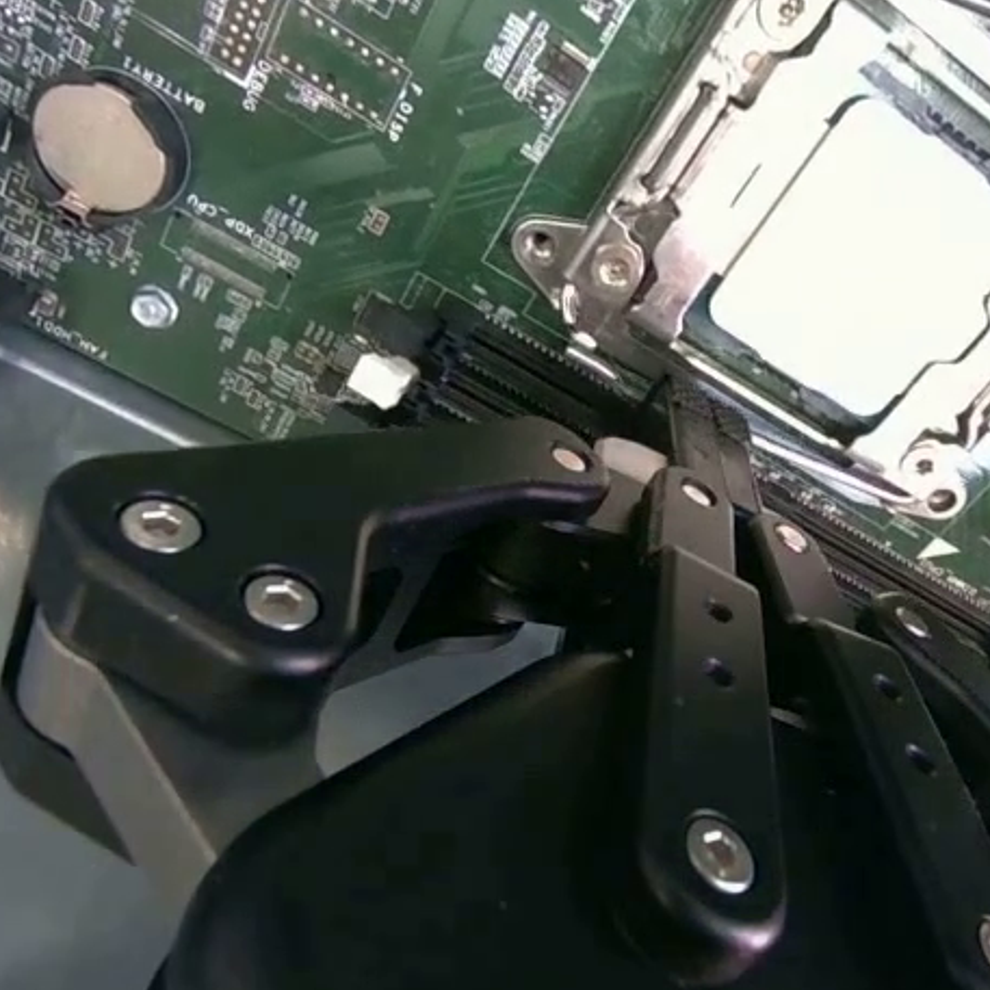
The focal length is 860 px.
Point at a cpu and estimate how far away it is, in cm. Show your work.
Location: (869, 258)
Edges: (797, 381), (959, 156)
Apparent span = √((959 − 797)² + (381 − 156)²) = 277 px
Real span ≈ 4.4 cm
Depth = focal length × real span ÷ apparent span = 860 × 4.4 ÷ 277 = 13.7 cm
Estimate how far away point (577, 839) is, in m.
0.07
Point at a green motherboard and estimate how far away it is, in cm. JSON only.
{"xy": [432, 141], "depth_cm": 14.0}
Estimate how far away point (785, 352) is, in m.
0.15
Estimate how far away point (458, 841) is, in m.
0.07
